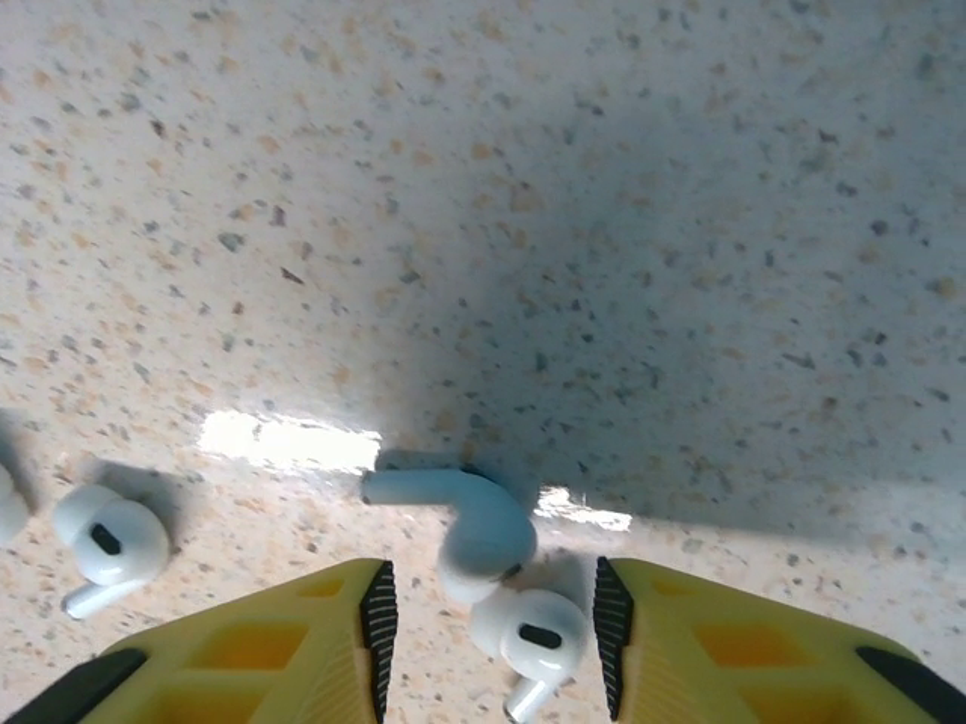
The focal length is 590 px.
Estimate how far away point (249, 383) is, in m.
0.109
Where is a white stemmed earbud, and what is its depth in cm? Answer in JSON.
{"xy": [538, 629], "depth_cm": 10.0}
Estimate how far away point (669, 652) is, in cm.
6.1
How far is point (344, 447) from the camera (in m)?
0.110
